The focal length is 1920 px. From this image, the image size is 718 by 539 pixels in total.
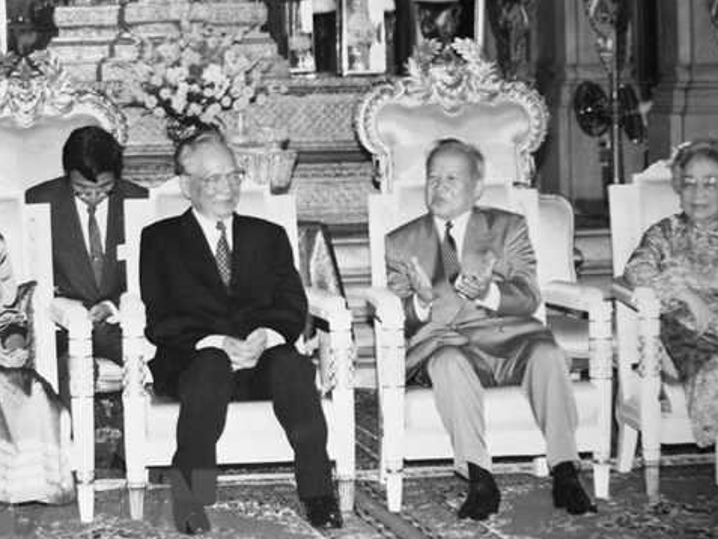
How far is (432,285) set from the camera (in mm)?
6303

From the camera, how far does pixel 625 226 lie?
262 inches

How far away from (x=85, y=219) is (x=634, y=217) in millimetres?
1904

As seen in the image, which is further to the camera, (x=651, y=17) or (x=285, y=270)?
(x=651, y=17)

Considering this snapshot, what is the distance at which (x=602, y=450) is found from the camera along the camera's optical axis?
237 inches

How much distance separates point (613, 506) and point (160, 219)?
1.77 m

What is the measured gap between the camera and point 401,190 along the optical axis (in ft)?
21.7

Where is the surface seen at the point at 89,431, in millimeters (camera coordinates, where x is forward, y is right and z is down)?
(5863, -825, 495)

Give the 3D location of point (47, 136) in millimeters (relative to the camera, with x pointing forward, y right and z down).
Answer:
(7224, -1176, -503)

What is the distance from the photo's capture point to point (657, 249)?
6339 millimetres

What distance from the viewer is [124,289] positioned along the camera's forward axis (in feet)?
21.6

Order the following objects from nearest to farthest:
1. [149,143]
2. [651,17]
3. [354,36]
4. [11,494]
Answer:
[11,494] < [149,143] < [354,36] < [651,17]

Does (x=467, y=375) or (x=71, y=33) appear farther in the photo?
(x=71, y=33)

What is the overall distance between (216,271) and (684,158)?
5.24 feet

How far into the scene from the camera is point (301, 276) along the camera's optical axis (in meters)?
6.78

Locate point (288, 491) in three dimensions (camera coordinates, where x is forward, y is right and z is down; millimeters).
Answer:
(6287, -232, 728)

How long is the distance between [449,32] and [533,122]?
5.35m

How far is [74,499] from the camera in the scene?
19.2ft

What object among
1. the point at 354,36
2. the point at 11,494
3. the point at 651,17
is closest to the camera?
the point at 11,494

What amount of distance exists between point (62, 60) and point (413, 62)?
318cm

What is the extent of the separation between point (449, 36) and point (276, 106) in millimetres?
3023

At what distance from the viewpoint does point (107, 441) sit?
7125mm

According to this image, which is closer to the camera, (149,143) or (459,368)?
(459,368)
